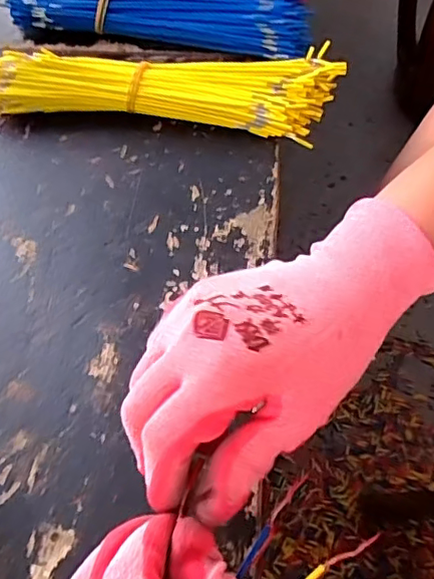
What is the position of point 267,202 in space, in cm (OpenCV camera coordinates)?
(3.4, -6.0, 37.7)

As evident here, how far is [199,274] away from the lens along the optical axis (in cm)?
35.5

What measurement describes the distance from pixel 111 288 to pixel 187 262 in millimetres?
51

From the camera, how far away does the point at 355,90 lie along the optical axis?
1.18 m

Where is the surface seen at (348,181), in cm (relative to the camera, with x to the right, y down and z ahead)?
(25.9, -21.6, 109.1)

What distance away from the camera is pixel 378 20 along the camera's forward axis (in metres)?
1.27

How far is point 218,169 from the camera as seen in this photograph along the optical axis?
15.53 inches

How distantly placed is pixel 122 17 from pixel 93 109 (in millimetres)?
95

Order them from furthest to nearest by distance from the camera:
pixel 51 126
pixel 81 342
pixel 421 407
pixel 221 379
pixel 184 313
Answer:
pixel 421 407 > pixel 51 126 > pixel 81 342 > pixel 184 313 > pixel 221 379

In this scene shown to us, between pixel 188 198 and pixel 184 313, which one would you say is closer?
pixel 184 313

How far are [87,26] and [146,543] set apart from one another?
0.41 m

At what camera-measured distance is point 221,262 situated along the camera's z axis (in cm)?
35.7

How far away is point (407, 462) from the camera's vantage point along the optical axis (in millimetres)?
832

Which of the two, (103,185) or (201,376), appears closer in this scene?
(201,376)

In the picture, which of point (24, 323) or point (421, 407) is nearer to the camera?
point (24, 323)

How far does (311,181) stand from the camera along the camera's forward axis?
3.576 ft

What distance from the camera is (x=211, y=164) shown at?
1.306 ft

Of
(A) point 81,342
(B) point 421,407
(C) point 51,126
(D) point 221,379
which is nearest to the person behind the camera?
(D) point 221,379

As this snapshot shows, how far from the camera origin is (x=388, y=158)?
112.6cm

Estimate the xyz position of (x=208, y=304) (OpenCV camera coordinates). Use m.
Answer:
(-0.003, 0.005, 0.232)

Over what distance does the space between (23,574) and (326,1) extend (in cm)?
133.2

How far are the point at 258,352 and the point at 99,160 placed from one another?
0.25 metres

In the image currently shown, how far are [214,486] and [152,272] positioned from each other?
166mm
